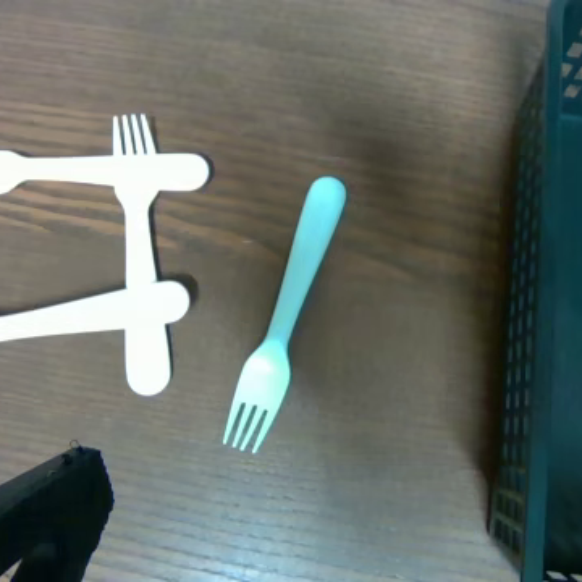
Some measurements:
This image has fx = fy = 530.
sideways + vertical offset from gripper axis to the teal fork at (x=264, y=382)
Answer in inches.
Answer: left: 1.7; down: 3.7
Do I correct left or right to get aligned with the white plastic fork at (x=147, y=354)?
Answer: left
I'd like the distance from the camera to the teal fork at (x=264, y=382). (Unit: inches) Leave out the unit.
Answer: 11.0
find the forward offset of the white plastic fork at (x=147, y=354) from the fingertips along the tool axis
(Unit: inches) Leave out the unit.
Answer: 6.5
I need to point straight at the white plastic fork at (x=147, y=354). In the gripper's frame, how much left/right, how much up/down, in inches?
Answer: left: 4.2; down: 3.2
